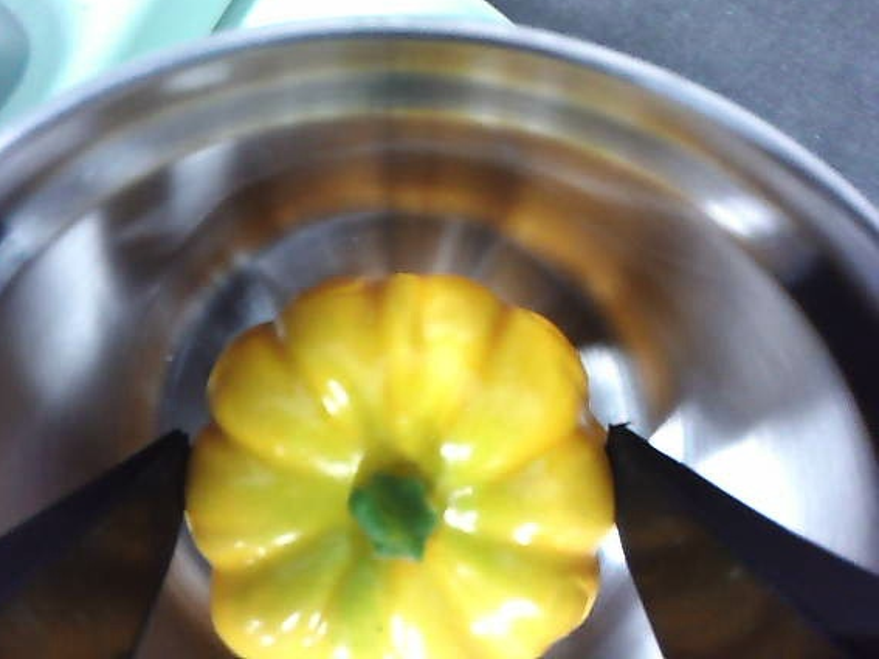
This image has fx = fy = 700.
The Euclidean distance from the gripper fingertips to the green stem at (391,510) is 2.7 cm.
